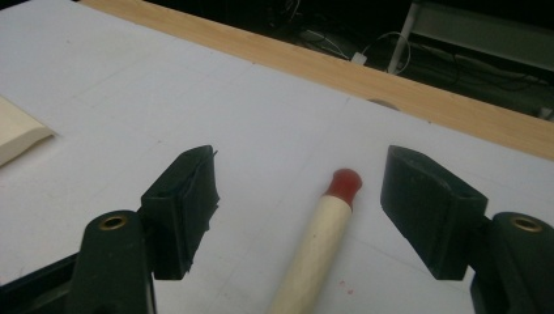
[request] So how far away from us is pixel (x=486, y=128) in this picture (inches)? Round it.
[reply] Its depth is about 12 in.
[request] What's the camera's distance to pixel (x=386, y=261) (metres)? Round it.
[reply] Maybe 0.18 m.
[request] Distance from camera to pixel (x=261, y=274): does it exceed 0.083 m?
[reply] yep
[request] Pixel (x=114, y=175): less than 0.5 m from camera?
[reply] yep
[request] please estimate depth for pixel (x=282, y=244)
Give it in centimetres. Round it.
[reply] 19 cm, roughly.
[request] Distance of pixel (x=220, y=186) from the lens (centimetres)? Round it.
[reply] 22 cm, roughly.
